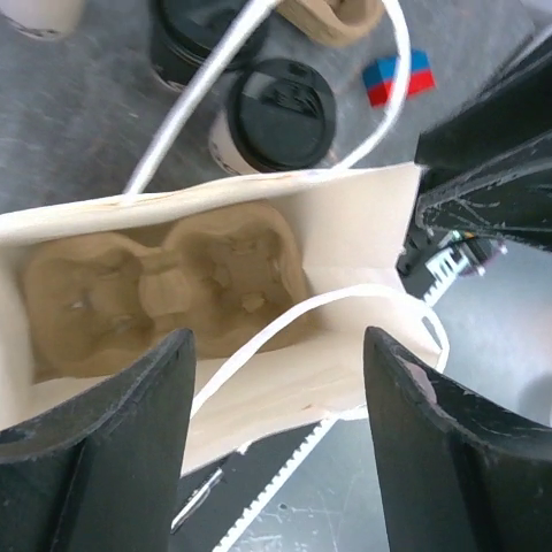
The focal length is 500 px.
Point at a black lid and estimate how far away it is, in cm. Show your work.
Pixel: (281, 108)
Endpoints: (228, 115), (335, 115)
Span in the image = 335 - 228 = 107 px
True span ~ 8.3 cm
Depth = focal length * true span / span in the image = 500 * 8.3 / 107 = 38.8 cm
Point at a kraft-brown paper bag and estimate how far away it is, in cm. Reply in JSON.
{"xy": [274, 403], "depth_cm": 23.9}
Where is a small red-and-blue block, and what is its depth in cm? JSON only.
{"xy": [378, 74], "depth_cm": 50.9}
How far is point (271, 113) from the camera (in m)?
0.367
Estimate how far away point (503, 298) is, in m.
0.624
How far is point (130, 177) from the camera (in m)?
0.443
